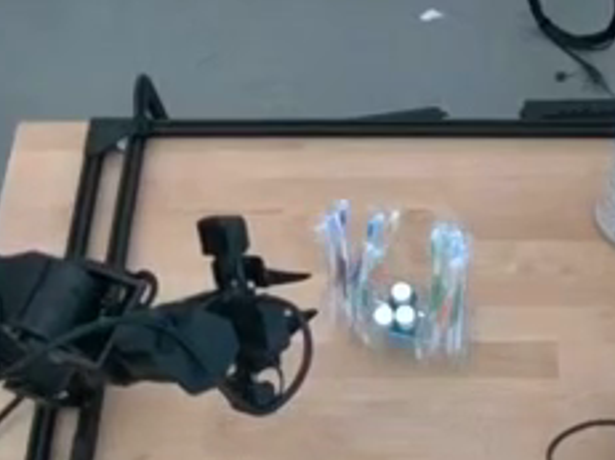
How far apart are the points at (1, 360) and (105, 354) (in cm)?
32.9
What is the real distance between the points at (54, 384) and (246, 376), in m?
0.276
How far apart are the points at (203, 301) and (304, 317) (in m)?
0.113
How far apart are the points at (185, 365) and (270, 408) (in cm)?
15.7
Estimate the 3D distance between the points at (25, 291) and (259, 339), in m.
0.179
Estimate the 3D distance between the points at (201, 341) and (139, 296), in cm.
6.9
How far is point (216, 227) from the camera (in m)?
0.728
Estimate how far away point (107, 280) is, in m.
0.664
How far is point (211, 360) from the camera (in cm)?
63.2
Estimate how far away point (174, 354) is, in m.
0.614
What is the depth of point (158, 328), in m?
0.608
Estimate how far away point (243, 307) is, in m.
0.683
